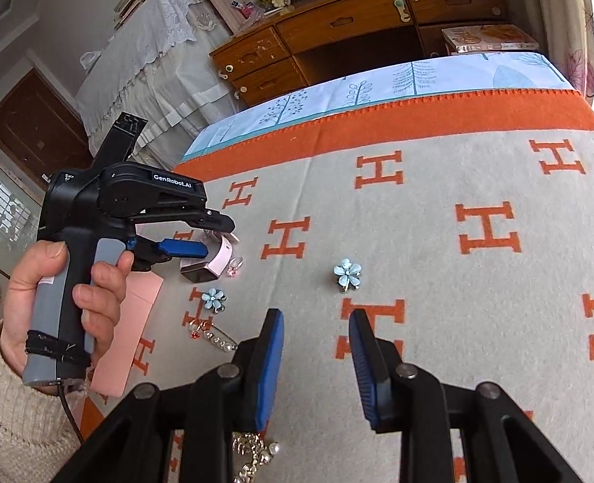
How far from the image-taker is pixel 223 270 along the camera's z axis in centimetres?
28.2

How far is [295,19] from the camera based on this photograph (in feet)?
2.616

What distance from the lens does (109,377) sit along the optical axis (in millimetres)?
254

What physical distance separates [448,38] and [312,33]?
0.519 m

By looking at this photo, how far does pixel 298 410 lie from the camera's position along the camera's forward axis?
170mm

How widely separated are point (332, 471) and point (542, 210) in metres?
0.233

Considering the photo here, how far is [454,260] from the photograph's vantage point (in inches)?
6.79

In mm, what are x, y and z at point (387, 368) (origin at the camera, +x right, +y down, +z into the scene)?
(27, 39, 77)

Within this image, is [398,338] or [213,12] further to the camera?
[213,12]

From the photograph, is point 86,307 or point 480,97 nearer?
point 86,307

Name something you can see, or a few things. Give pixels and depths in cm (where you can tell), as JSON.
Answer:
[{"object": "wooden dresser", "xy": [338, 35], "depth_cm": 81.5}, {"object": "gold pearl chain", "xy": [252, 466]}, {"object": "watch", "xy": [208, 265], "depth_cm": 26.5}]

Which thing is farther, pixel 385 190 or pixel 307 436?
pixel 385 190

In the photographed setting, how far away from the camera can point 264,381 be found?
7.7 cm

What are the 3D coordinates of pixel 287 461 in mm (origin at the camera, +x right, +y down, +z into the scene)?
(-9, 150, 151)

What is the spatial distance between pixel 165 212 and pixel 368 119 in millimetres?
240

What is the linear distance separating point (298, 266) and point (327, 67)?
1111 mm

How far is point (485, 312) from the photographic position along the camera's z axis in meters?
0.144

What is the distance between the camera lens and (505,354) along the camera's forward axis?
0.406 ft
